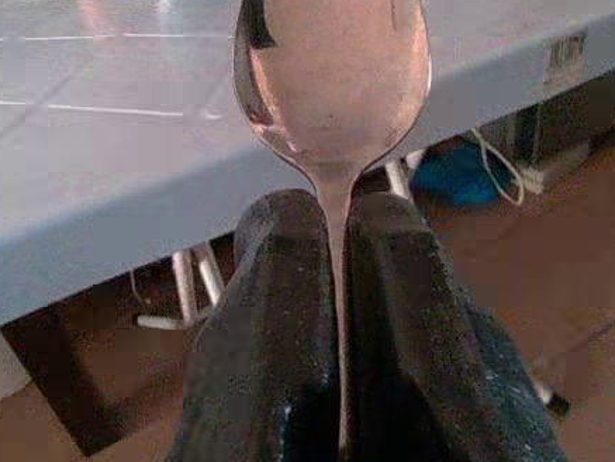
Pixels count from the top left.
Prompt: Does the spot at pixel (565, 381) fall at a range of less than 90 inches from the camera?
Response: yes

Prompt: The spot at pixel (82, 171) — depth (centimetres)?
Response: Looks like 23.7 centimetres.

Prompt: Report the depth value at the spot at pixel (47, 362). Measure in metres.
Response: Estimated at 0.778 metres.

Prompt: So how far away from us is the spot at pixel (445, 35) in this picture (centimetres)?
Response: 31.3 centimetres from the camera.

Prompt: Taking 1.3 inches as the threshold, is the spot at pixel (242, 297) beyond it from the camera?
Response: yes

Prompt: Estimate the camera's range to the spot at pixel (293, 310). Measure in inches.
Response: 2.6 inches.

